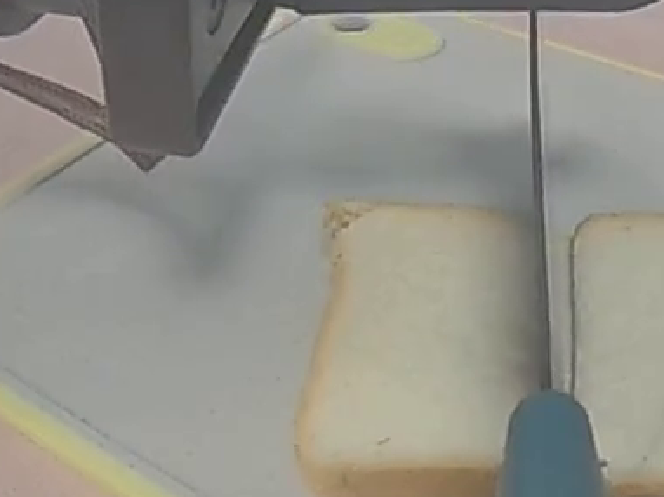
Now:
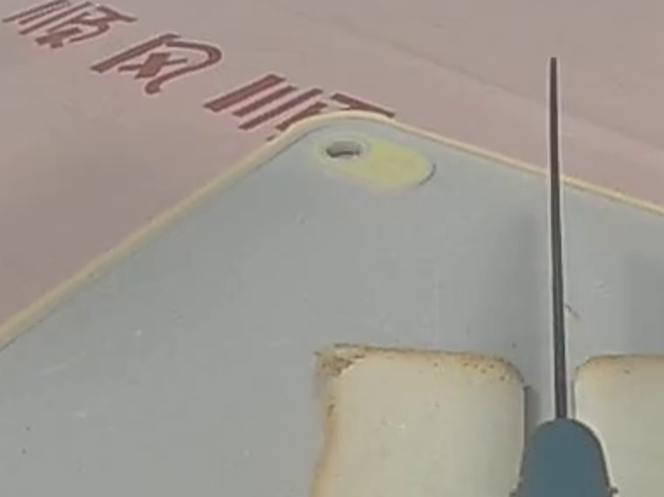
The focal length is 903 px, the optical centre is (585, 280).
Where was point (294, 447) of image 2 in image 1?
[300, 299]
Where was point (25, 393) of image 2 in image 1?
[19, 253]
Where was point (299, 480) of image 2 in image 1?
[305, 330]
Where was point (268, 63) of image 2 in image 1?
out of view
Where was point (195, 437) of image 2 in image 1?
[196, 290]
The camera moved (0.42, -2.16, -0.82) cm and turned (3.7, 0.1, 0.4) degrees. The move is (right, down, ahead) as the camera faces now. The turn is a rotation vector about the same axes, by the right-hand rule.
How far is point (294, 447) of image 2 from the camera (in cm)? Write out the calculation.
Match in image 1: (300, 299)
Lens distortion: too large to triangulate
Depth ≈ 20.3 cm
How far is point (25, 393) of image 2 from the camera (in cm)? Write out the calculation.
Match in image 1: (19, 253)
Lens distortion: too large to triangulate
Depth ≈ 20.7 cm
